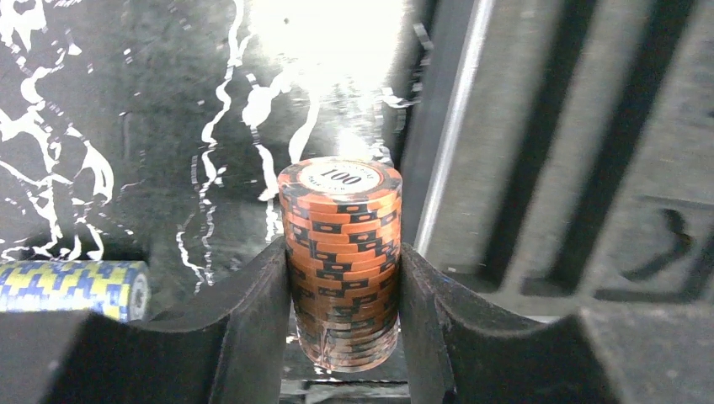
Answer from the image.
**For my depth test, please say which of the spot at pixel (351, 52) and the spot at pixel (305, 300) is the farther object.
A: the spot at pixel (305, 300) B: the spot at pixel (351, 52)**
B

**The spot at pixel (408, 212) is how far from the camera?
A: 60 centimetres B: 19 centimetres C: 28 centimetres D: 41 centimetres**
B

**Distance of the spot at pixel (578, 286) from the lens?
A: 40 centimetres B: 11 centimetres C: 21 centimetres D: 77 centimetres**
C

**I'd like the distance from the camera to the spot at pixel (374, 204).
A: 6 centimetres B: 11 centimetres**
B

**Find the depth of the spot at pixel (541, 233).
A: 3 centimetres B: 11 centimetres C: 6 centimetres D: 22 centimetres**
D

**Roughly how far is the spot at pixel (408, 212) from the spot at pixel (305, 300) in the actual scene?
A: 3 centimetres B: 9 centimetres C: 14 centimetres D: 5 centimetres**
B

